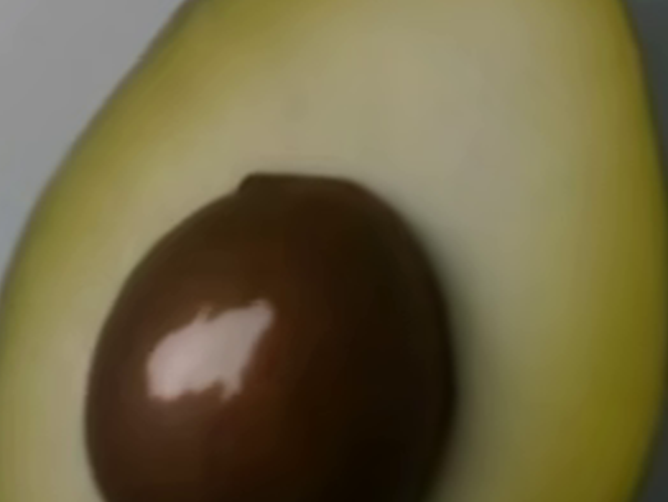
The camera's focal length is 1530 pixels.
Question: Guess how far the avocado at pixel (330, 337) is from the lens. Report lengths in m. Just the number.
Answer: 0.132

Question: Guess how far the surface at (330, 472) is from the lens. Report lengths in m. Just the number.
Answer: 0.132

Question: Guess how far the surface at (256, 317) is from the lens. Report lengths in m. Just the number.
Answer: 0.132

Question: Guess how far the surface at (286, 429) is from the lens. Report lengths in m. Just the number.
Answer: 0.131

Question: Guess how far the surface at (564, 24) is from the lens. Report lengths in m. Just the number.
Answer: 0.137

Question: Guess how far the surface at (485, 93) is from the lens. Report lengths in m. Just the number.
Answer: 0.139

